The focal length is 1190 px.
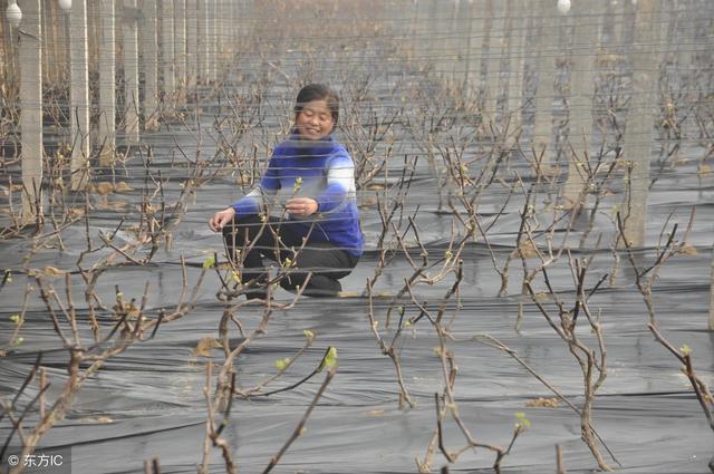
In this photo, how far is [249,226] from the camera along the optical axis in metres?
4.34

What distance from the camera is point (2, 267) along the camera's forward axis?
4.96 metres

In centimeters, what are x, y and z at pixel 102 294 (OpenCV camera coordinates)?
(-99, 23, 464)

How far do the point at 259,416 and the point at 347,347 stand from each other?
851mm

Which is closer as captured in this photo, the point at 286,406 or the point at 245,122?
the point at 286,406

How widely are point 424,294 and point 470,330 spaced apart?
0.49 meters

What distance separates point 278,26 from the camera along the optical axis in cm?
1374

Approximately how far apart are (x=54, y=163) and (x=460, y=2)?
1110cm

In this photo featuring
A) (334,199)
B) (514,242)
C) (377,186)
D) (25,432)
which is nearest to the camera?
(25,432)

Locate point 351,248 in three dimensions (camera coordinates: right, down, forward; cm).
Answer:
(-2, 4, 440)

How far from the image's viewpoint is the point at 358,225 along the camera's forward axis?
4414 millimetres

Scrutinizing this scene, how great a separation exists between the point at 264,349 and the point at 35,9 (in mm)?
2756

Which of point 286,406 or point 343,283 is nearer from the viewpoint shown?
point 286,406

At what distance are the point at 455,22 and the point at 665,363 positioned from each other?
14.6 meters

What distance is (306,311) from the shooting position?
422cm

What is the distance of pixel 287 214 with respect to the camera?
4492 mm

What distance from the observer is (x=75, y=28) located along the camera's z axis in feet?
22.2

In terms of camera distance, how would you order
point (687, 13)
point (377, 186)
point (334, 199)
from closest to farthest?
point (334, 199), point (377, 186), point (687, 13)

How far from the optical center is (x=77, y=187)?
681cm

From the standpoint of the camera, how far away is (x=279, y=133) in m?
7.55

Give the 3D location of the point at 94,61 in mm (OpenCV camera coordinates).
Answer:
(-2477, -1651, 11219)

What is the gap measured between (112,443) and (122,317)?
1.23ft
